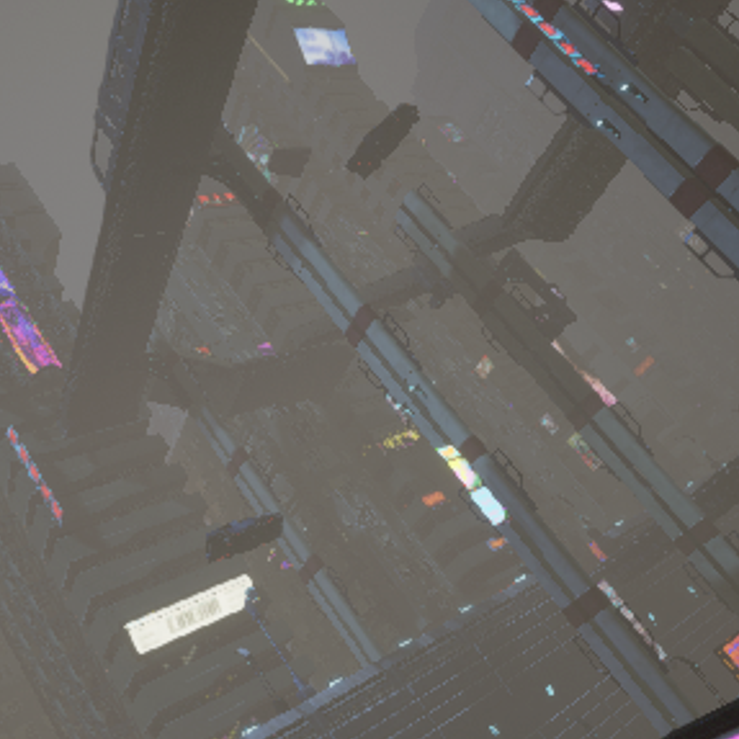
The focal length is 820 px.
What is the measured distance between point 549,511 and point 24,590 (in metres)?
47.0

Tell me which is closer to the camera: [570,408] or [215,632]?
[570,408]

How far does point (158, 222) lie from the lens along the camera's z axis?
4997cm

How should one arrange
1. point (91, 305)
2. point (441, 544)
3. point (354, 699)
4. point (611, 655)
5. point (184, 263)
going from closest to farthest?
point (611, 655) → point (354, 699) → point (91, 305) → point (441, 544) → point (184, 263)

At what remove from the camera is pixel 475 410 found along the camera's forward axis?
82.0 metres

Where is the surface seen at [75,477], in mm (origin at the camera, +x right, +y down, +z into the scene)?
(-21420, 7908, 57723)

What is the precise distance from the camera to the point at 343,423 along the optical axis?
74.6 metres

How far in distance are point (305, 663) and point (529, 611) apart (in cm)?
1584

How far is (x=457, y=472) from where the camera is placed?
39560mm

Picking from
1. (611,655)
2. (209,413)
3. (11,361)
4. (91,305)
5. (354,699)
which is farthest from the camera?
(11,361)

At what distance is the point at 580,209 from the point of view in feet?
169

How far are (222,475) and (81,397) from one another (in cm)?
2338

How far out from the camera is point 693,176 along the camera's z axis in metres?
32.6

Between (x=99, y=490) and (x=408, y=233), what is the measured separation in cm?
2769

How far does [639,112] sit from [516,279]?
83.5 ft

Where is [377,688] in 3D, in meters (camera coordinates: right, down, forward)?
(0.46, 17.78, 43.55)

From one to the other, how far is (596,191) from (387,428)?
96.7ft

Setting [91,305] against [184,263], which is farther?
[184,263]

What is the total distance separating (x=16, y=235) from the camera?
72.6 meters

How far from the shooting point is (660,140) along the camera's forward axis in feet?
108

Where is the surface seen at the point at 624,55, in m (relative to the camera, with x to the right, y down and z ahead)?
(8.70, -10.50, 33.34)

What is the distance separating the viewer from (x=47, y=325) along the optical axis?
63.6m
